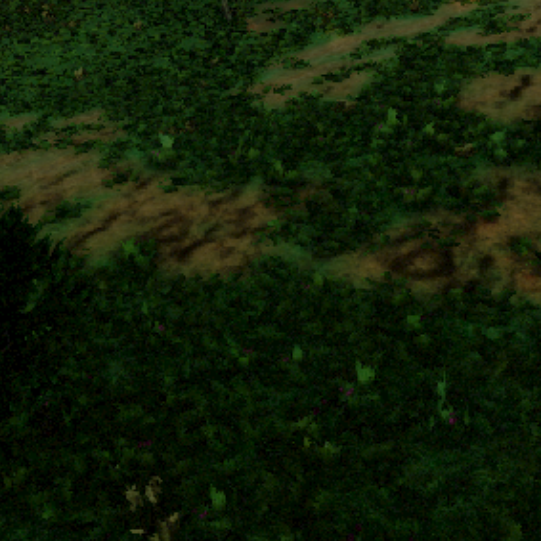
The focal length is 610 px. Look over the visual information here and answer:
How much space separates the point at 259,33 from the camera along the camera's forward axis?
20.1 m

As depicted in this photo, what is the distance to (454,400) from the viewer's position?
6.75 meters

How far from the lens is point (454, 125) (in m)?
11.9

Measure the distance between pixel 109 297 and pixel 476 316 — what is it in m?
5.11

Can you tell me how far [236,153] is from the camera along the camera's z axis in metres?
12.1

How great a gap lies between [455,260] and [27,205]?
8.22 metres

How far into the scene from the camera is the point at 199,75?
17.7 meters

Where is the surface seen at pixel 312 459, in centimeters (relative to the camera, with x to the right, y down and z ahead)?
(37, 183, 614)

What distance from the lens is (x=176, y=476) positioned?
6143 millimetres

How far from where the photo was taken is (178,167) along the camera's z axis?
1257 cm

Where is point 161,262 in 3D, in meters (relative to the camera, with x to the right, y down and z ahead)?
(-1.79, -0.14, 9.72)

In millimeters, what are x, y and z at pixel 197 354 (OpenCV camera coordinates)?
(-967, 1060, 7823)

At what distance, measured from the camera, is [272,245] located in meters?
9.68

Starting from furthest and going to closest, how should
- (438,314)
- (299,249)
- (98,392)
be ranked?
(299,249), (438,314), (98,392)

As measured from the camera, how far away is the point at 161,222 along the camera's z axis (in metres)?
10.7

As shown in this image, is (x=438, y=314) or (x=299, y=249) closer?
(x=438, y=314)

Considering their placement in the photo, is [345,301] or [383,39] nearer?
[345,301]

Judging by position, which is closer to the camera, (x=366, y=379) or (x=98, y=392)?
(x=366, y=379)

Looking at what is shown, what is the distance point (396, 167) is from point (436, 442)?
582 centimetres

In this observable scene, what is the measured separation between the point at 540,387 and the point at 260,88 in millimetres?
11369

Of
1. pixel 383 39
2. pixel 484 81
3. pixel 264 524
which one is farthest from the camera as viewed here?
pixel 383 39

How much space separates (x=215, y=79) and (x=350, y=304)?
11364 mm

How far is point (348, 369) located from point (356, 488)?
155 centimetres
